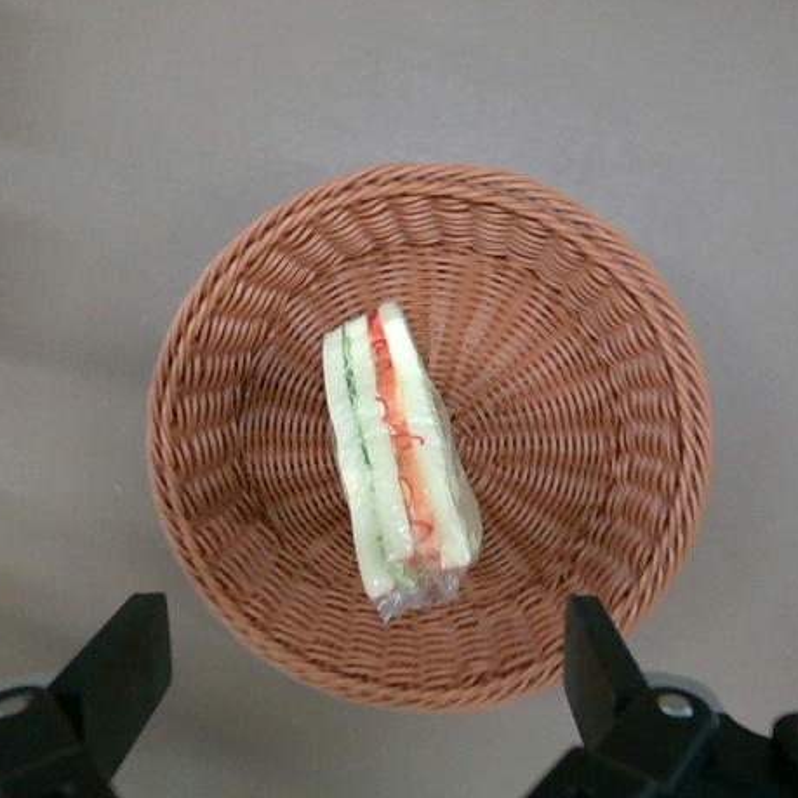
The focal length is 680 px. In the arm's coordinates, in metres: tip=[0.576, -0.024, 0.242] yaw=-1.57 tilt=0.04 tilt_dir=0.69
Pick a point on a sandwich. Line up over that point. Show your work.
Sandwich: pixel (399, 463)
Spot straight below the gripper: (401, 465)
Gap right in the image ≈ -0.001 m
Gap up in the image ≈ 0.001 m
Image right, in the arm's axes = (cos(yaw), sin(yaw)) = (cos(-1.57), sin(-1.57)) = (0.001, -1.000)
Image up, in the arm's axes = (-sin(yaw), cos(yaw)) = (1.000, 0.001)
Move = gap right * image right + gap up * image up = -0.001 * (0.001, -1.000) + 0.001 * (1.000, 0.001) = (0.001, 0.001) m
Target = tip + move = (0.576, -0.024) + (0.001, 0.001) = (0.577, -0.023) m
Distance to move = sqrt(0.001^2 + 0.001^2) = 0.001 m
Lined up before moving (within 0.02 m)? 0.001 < 0.02, so yes
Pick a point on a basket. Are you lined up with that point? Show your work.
Basket: pixel (626, 372)
Spot straight below the gripper: (401, 465)
Gap right in the image ≈ 0.121 m
Gap up in the image ≈ 0.032 m
Image right, in the arm's axes = (cos(yaw), sin(yaw)) = (cos(-1.57), sin(-1.57)) = (0.001, -1.000)
Image up, in the arm's axes = (-sin(yaw), cos(yaw)) = (1.000, 0.001)
Move = gap right * image right + gap up * image up = 0.121 * (0.001, -1.000) + 0.032 * (1.000, 0.001) = (0.032, -0.121) m
Target = tip + move = (0.576, -0.024) + (0.032, -0.121) = (0.608, -0.145) m
Distance to move = sqrt(0.032^2 + (-0.121)^2) = 0.125 m
Lined up (within 0.02 m)? 0.125 >= 0.02, so no
